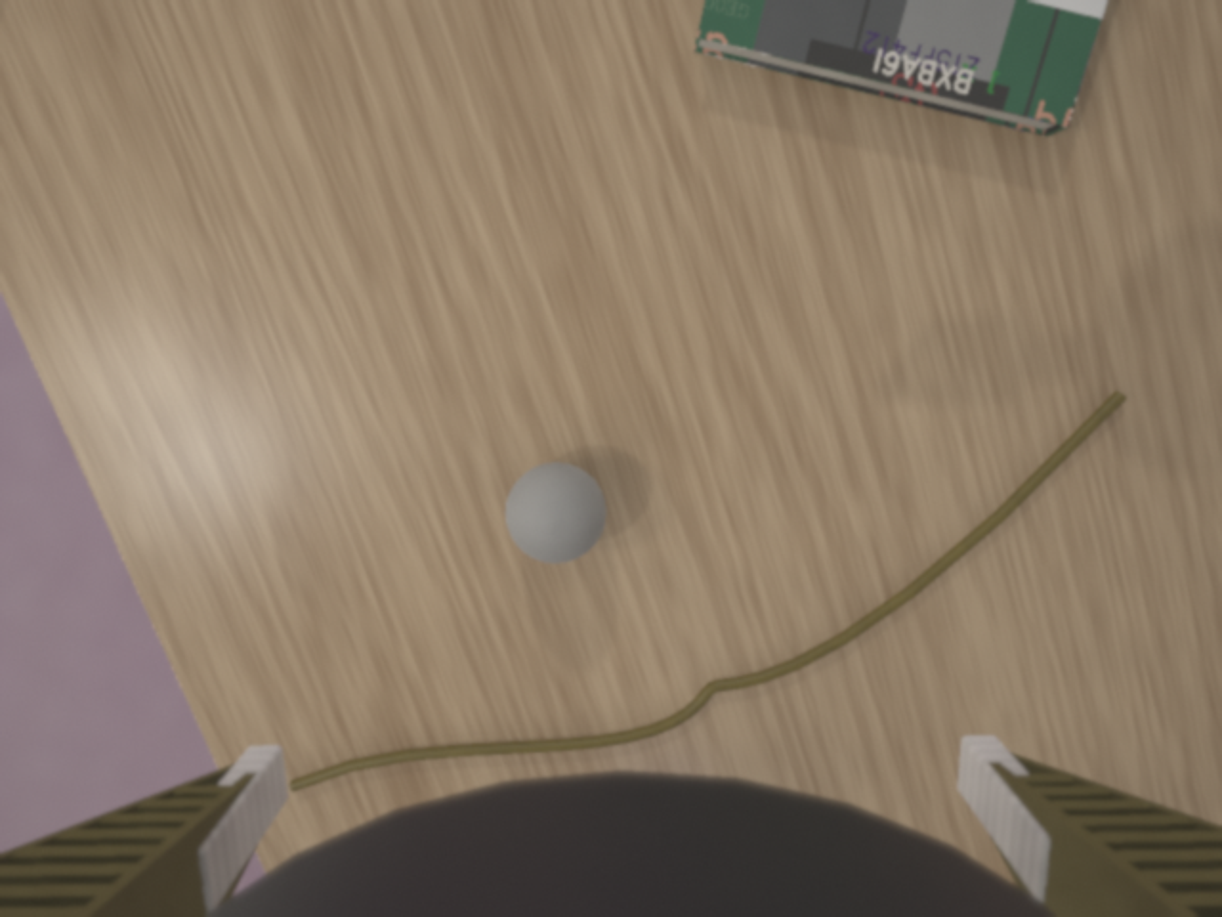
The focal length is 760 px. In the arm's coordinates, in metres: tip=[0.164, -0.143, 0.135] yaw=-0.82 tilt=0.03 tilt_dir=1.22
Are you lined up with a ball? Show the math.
Ball: pixel (556, 512)
Going straight down, the gripper lands at: (622, 485)
Offset right in the image ≈ -0.025 m
Offset up in the image ≈ -0.002 m
Image right, in the arm's axes = (cos(yaw), sin(yaw)) = (cos(-0.82), sin(-0.82)) = (0.682, -0.731)
Image up, in the arm's axes = (-sin(yaw), cos(yaw)) = (0.731, 0.682)
Move = offset right × image right + offset up × image up = -0.025 × (0.682, -0.731) + (-0.002) × (0.731, 0.682) = (-0.019, 0.017) m
Goal = tip + move = (0.164, -0.143) + (-0.019, 0.017) = (0.145, -0.126) m
Length of the move = √((-0.019)² + 0.017²) = 0.025 m
Lined up (within 0.02 m)? 0.025 ≥ 0.02, so no
